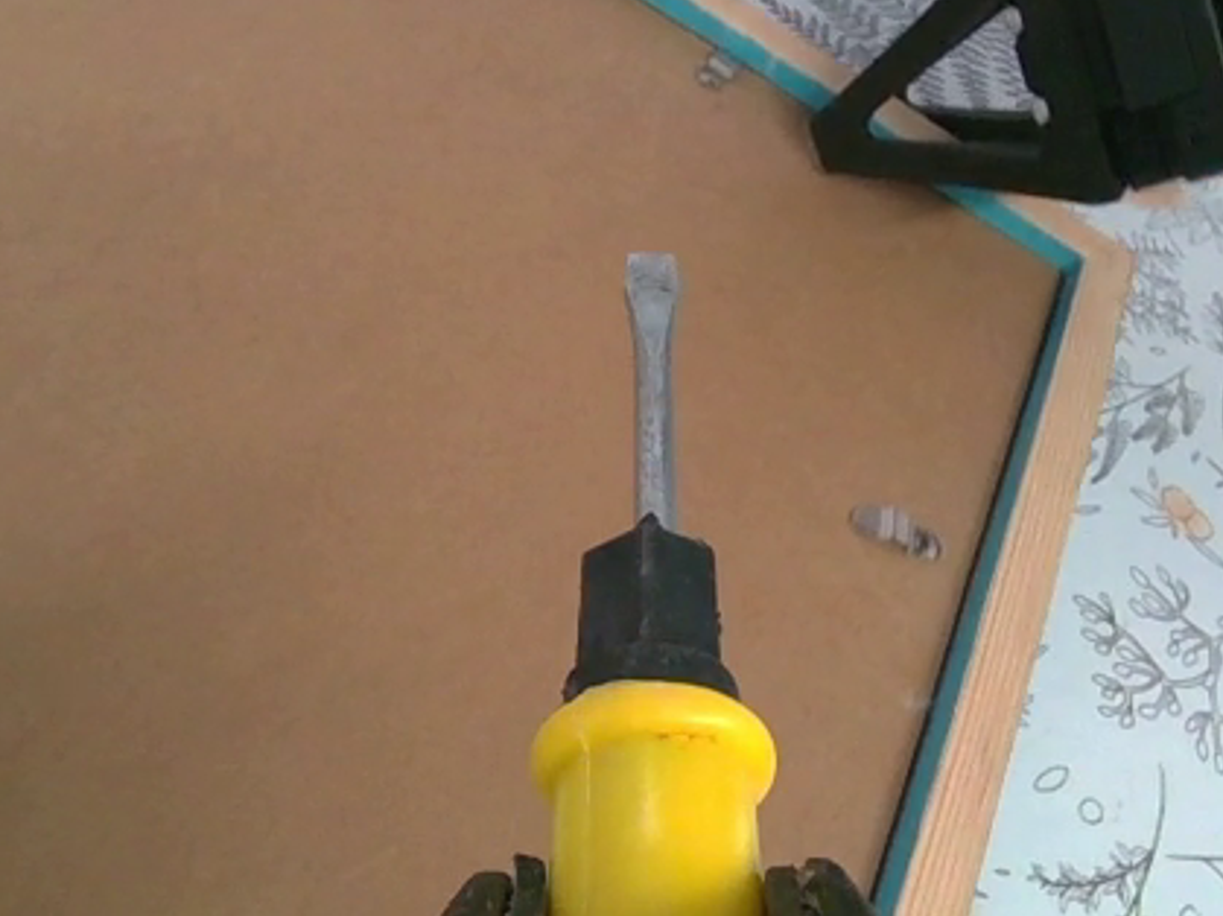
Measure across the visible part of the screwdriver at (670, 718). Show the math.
Physical span ≈ 1.6 cm
Edges: (549, 720), (757, 718)
Span in the image = √((757 - 549)² + (720 - 718)²) = 208 px
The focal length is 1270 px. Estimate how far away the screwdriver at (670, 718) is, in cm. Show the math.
Distance from the camera = focal length × physical span / span in the image = 1270 × 1.6 / 208 = 9.8 cm
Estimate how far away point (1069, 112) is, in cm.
29.3
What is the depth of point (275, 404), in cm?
24.4
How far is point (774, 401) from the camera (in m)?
0.291
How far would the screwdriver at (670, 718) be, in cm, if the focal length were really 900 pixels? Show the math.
Distance from the camera = focal length × physical span / span in the image = 900 × 1.6 / 208 = 6.9 cm
